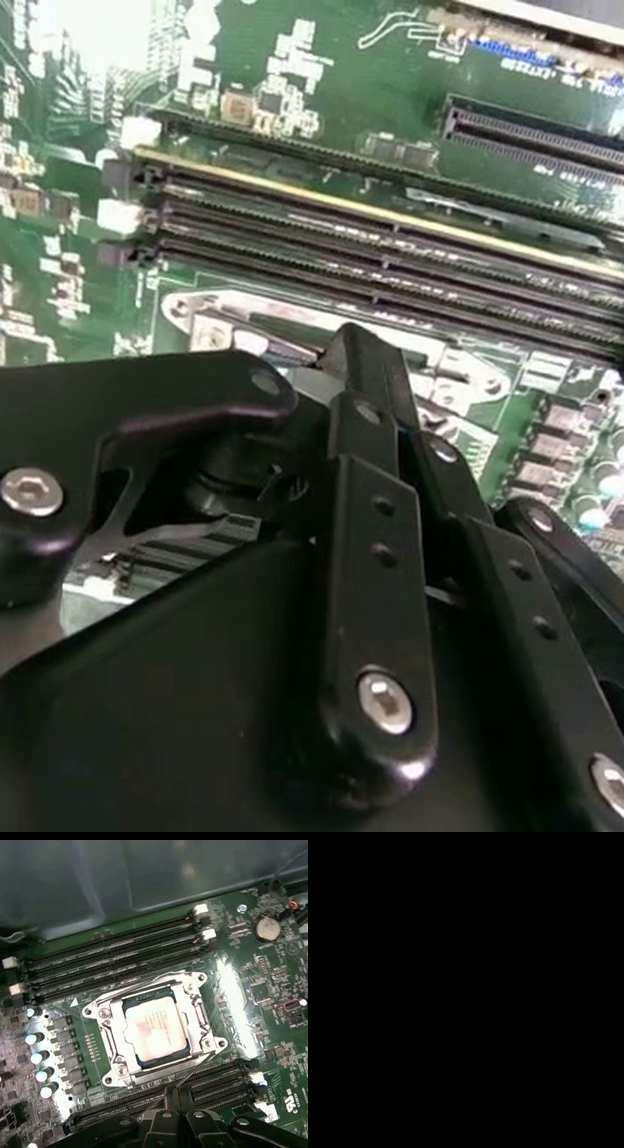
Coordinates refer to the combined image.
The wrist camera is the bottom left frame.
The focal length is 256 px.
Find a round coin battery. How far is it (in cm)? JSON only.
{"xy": [266, 929], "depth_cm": 21.0}
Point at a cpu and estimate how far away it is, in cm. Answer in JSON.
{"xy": [154, 1031], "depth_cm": 19.5}
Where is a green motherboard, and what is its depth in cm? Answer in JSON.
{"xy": [279, 1033], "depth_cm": 21.1}
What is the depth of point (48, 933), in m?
0.20
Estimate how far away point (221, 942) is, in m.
0.21
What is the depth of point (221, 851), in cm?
15.4
